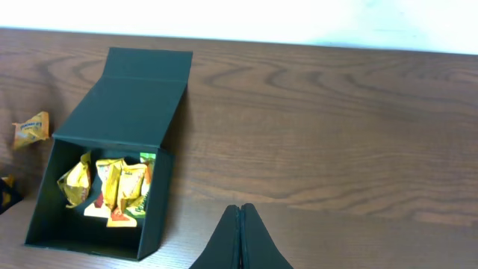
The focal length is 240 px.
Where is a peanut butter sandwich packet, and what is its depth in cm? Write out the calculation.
Pixel: (100, 208)
Edges: (98, 216), (112, 159)
Apparent size = sqrt((112 - 98)^2 + (216 - 159)^2) = 59 px
Actual size: about 10.8 cm
Depth = focal length * actual size / apparent size = 240 * 10.8 / 59 = 43.9 cm
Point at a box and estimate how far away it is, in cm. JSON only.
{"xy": [115, 126], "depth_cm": 44.8}
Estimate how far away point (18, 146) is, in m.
0.493
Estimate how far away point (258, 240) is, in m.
0.065
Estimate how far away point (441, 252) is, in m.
0.421
